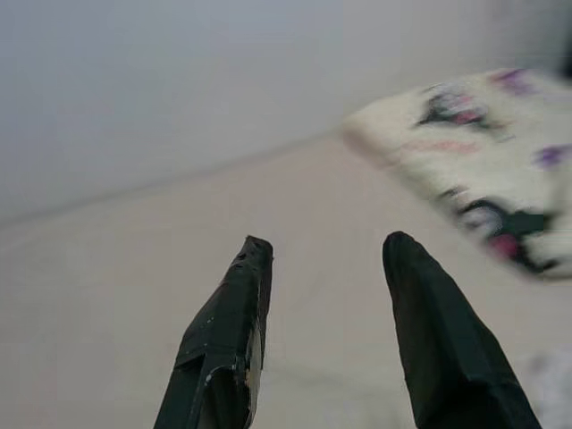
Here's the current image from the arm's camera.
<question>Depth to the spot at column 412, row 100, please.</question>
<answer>94.5cm</answer>
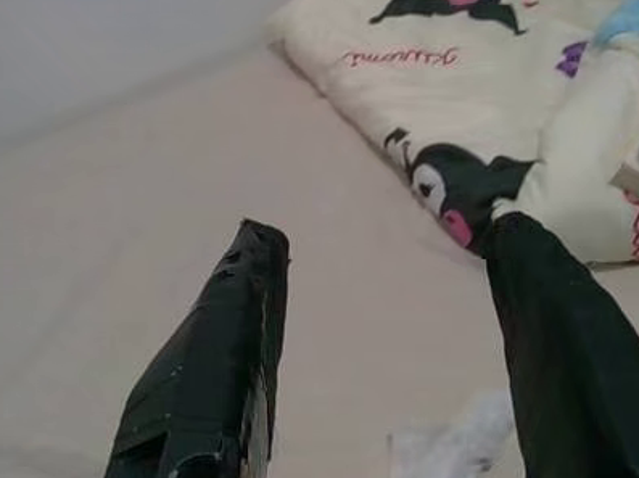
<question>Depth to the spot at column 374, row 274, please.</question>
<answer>65.8cm</answer>
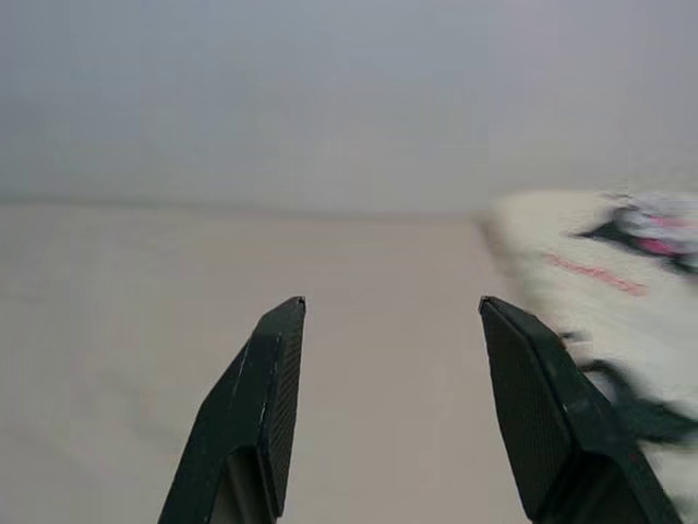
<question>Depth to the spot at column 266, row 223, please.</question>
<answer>84.9cm</answer>
